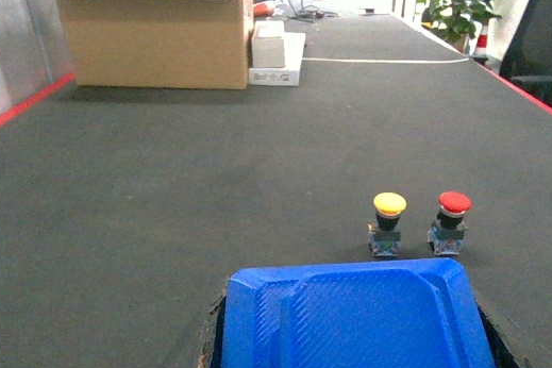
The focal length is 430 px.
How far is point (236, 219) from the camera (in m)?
0.626
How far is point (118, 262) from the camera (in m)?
0.542
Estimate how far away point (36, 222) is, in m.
0.616
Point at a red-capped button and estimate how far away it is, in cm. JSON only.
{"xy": [454, 202], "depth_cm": 52.5}
